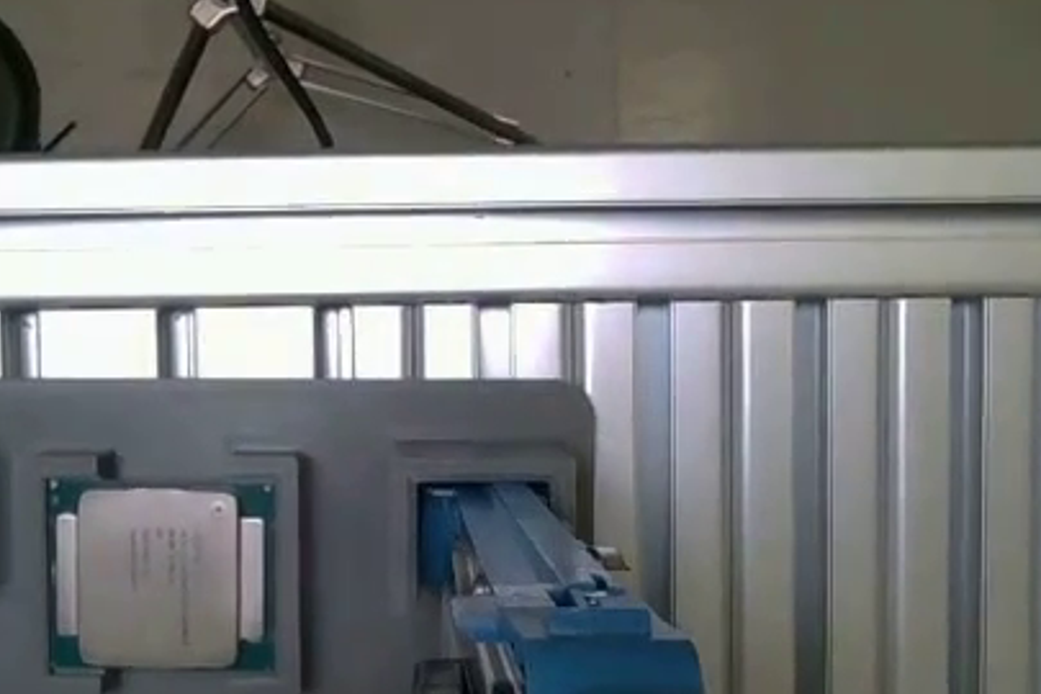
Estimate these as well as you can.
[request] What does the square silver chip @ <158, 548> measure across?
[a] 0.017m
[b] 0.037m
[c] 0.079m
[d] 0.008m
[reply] b
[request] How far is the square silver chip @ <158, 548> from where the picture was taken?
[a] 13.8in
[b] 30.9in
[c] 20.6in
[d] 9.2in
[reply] d
